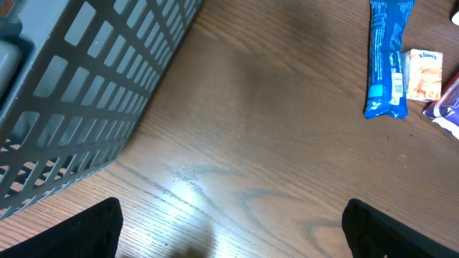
Determine if the end effector, advanced 69 centimeters along its pointing direction, would still be short of the orange snack packet seen at column 423, row 61. Format: JSON
Answer:
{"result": false}
To get my fingers lined up with the blue packet seen at column 391, row 11, which way and how far do I move sideways (centimeters)? Round it. Format: JSON Use signs: + is left.
Answer:
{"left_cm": -25}
how much further does the gripper need to advance to be level with the blue packet seen at column 391, row 11
(Unit: centimeters) Round it. Format: JSON
Answer:
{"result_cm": 33}
how far is the blue packet seen at column 391, row 11 off the gripper line vertically in the hand cam
(Unit: centimeters) Round it. Format: JSON Positive means up.
Answer:
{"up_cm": 8}
Give the horizontal offset in the image from the fingertips to the orange snack packet seen at column 423, row 61. (Unit: centimeters) Round it. Format: JSON Positive means left.
Answer:
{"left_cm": -29}
